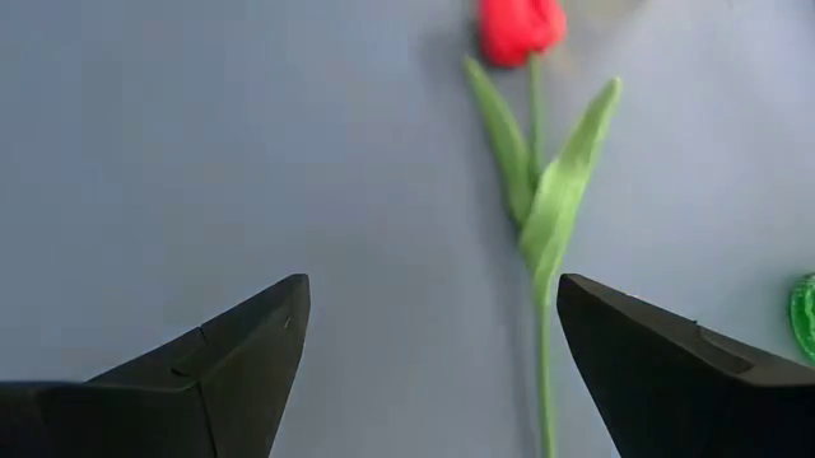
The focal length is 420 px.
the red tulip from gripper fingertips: 137 mm.
